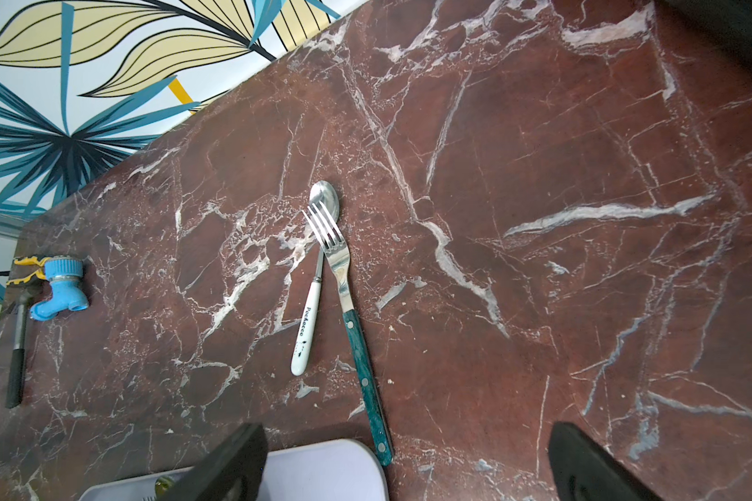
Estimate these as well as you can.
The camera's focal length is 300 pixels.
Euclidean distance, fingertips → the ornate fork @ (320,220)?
23.4 cm

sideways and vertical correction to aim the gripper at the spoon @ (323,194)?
8.3 cm left; 1.3 cm up

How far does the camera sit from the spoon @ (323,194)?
30.1 cm

